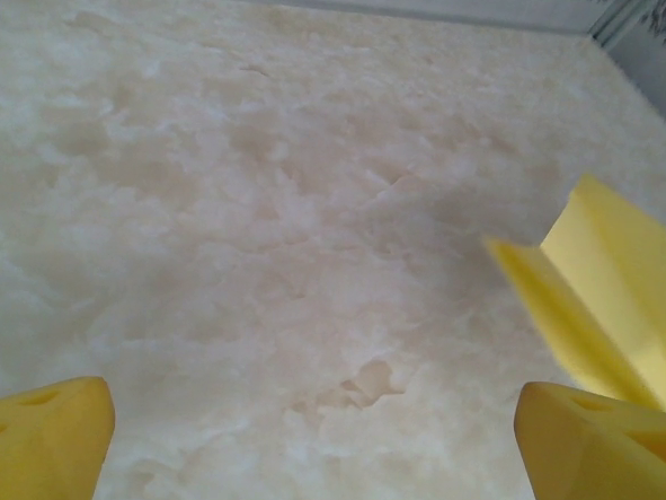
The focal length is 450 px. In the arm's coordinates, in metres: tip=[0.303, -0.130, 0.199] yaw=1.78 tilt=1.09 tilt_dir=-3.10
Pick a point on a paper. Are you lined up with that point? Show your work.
Paper: pixel (616, 289)
Going straight down, the gripper lands at: (209, 491)
Error right in the image ≈ 0.178 m
Error up in the image ≈ 0.083 m
Image right, in the arm's axes = (cos(yaw), sin(yaw)) = (cos(1.78), sin(1.78)) = (-0.208, 0.978)
Image up, in the arm's axes = (-sin(yaw), cos(yaw)) = (-0.978, -0.208)
Move = error right · image right + error up · image up = 0.178 · (-0.208, 0.978) + 0.083 · (-0.978, -0.208) = (-0.118, 0.157) m
New position = tip + move = (0.303, -0.130) + (-0.118, 0.157) = (0.185, 0.027) m
Length of the move = √((-0.118)² + 0.157²) = 0.196 m
Lined up (within 0.02 m)? 0.196 ≥ 0.02, so no
